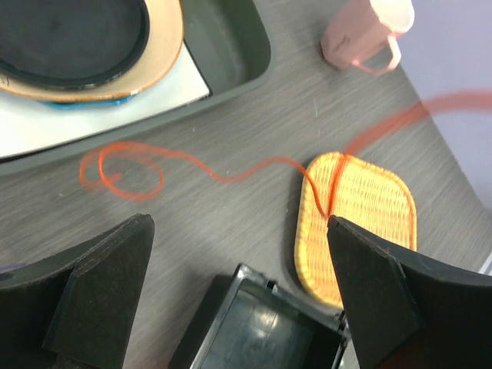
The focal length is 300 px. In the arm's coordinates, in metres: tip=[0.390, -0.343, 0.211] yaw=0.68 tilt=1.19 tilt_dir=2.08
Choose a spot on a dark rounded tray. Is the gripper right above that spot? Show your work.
Dark rounded tray: at (60, 44)
Spot straight below the gripper: (171, 250)
Gap right in the image: about -0.119 m
Gap up in the image: about 0.169 m
Image right, in the arm's axes = (cos(yaw), sin(yaw)) = (cos(0.68), sin(0.68)) = (0.778, 0.629)
Image up, in the arm's axes = (-sin(yaw), cos(yaw)) = (-0.629, 0.778)
Move = gap right * image right + gap up * image up = -0.119 * (0.778, 0.629) + 0.169 * (-0.629, 0.778) = (-0.199, 0.057) m
New position = tip + move = (0.390, -0.343) + (-0.199, 0.057) = (0.191, -0.286) m
Length of the move = sqrt((-0.199)^2 + 0.057^2) = 0.207 m
Lined up (within 0.02 m)? 0.207 >= 0.02, so no
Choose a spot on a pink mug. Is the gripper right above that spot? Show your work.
Pink mug: at (367, 26)
Spot straight below the gripper: (171, 250)
Gap right in the image: about 0.211 m
Gap up in the image: about 0.278 m
Image right, in the arm's axes = (cos(yaw), sin(yaw)) = (cos(0.68), sin(0.68)) = (0.778, 0.629)
Image up, in the arm's axes = (-sin(yaw), cos(yaw)) = (-0.629, 0.778)
Move = gap right * image right + gap up * image up = 0.211 * (0.778, 0.629) + 0.278 * (-0.629, 0.778) = (-0.011, 0.349) m
New position = tip + move = (0.390, -0.343) + (-0.011, 0.349) = (0.379, 0.006) m
Length of the move = sqrt((-0.011)^2 + 0.349^2) = 0.349 m
Lined up (within 0.02 m)? 0.349 >= 0.02, so no
